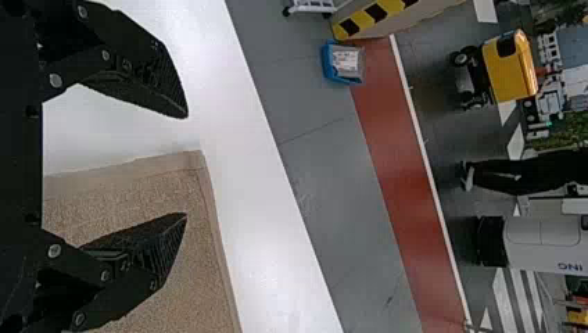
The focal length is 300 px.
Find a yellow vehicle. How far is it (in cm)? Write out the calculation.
Position in the image: (497, 63)
Edges: (487, 41), (503, 101)
Apparent size = √((503 - 487)² + (101 - 41)²) = 62 px
True size ≈ 73.8 cm
Distance = focal length · true size / apparent size = 300 · 73.8 / 62 = 357.1 cm
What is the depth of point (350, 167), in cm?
188.4
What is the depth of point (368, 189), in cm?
199.7
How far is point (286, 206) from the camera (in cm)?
37.9
